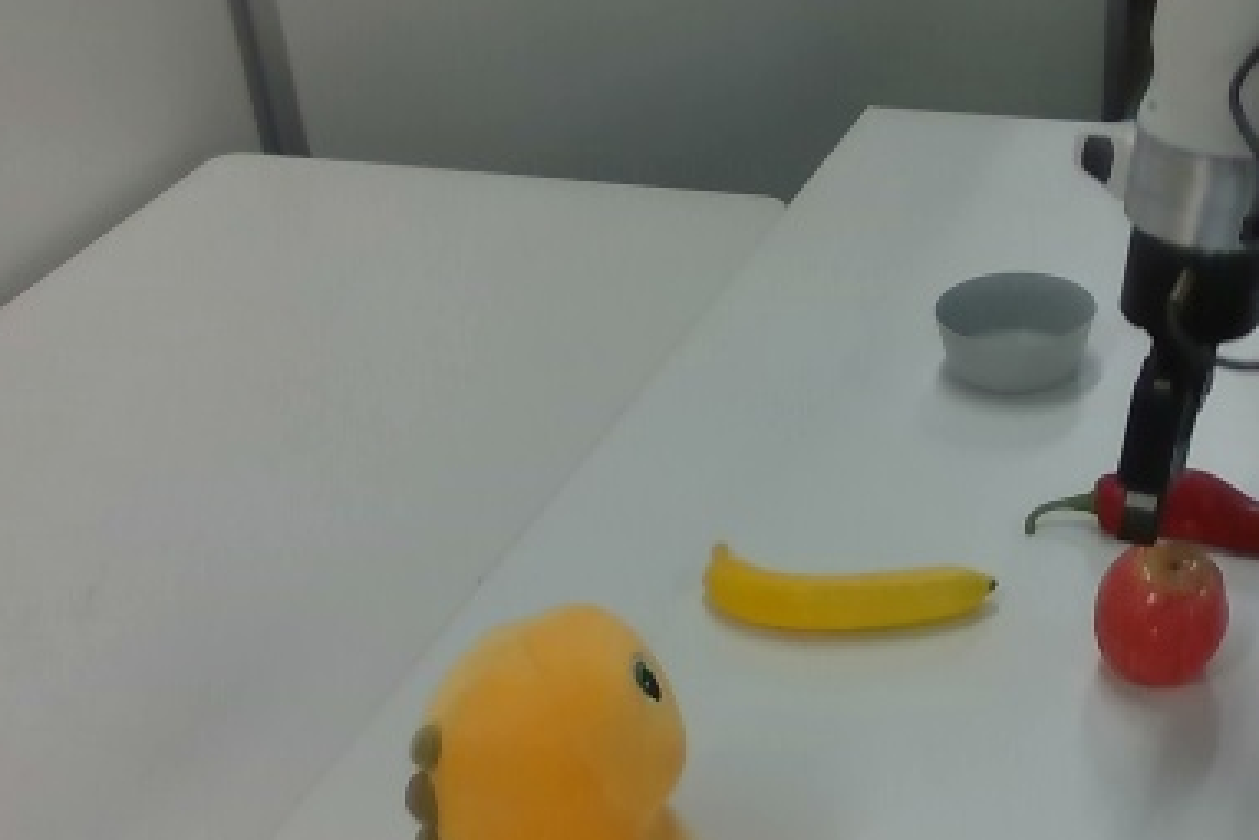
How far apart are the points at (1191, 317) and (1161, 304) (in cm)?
1.7
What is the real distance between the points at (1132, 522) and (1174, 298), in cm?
12.4
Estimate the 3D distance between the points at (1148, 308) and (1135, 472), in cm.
8.5
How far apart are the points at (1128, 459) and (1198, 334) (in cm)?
7.3
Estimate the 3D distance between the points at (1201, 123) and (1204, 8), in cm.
5.5
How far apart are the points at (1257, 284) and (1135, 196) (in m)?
0.08
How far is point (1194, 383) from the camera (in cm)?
106.9
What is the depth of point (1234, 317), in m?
1.04
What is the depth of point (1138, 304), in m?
1.05
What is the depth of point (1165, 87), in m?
0.99
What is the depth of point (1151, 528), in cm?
109.2
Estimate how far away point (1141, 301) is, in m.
1.05
